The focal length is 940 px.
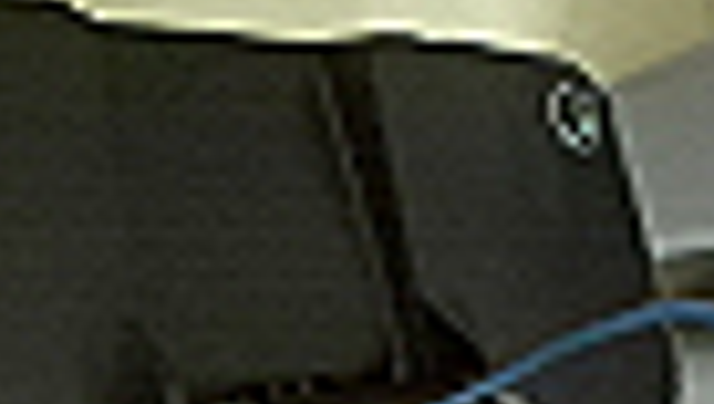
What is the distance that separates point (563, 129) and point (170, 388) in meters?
0.396

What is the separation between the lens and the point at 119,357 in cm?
46.3

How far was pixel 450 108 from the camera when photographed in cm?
66.5

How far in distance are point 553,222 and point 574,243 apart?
0.073ft

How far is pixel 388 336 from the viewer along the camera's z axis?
0.603m

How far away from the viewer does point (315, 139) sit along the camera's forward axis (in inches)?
25.29

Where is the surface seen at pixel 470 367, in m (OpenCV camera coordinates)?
(0.070, 0.104, 0.596)

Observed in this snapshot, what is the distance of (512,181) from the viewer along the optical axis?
2.219 feet

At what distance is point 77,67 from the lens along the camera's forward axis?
50.6 cm

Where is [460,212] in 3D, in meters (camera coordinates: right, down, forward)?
(0.067, 0.008, 0.638)

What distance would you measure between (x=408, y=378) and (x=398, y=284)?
0.060 metres

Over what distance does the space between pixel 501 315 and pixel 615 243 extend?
13.8 centimetres

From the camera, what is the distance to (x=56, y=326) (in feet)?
1.496

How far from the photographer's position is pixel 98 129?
0.500 m

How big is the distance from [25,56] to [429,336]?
11.53 inches

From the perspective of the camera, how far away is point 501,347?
621 millimetres

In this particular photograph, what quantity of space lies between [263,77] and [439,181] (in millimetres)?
137

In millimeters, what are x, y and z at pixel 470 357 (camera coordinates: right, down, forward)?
(70, 99, 601)
